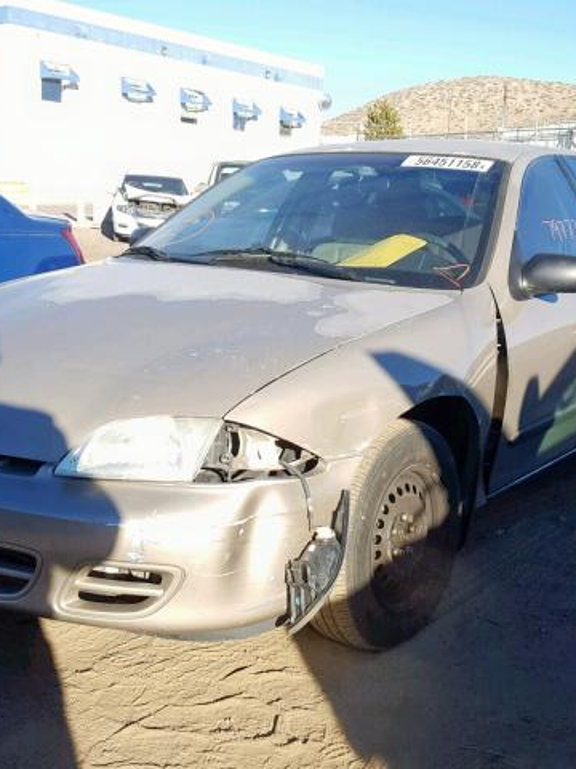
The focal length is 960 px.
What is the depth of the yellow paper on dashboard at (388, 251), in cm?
363.9
